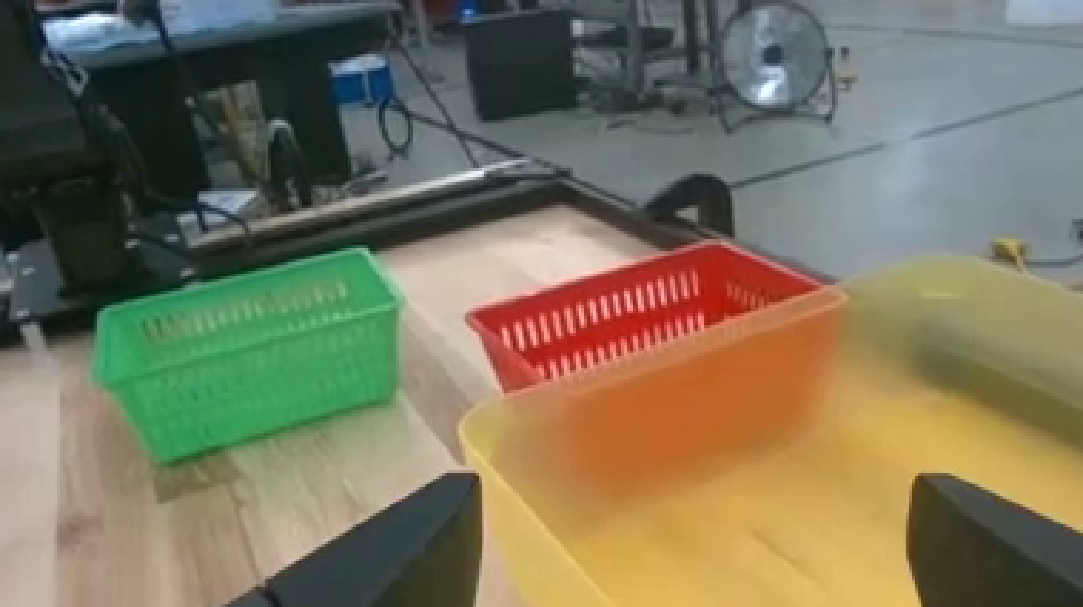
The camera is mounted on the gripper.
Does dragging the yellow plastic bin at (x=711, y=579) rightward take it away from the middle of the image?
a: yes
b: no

a: yes

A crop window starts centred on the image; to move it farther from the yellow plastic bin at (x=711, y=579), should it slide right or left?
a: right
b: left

b: left

